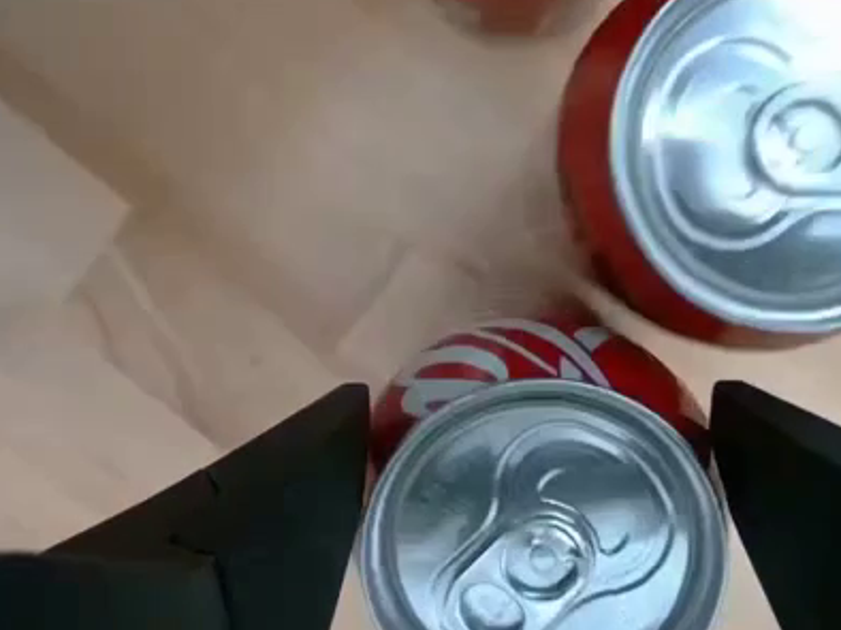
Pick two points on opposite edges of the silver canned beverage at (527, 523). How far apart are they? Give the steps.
Actual span ≈ 5.3 cm
Edge pixels: (366, 522), (726, 525)
Span in pixels = √((726 − 366)² + (525 − 522)²) = 360 px
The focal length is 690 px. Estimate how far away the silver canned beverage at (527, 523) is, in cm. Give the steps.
Depth = focal length × actual span / span in pixels = 690 × 5.3 / 360 = 10.2 cm
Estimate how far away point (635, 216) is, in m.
0.100
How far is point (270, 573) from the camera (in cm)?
6.8
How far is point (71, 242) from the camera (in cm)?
22.5
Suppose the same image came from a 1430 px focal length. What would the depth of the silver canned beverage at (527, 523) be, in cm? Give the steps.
Depth = focal length × actual span / span in pixels = 1430 × 5.3 / 360 = 21.1 cm
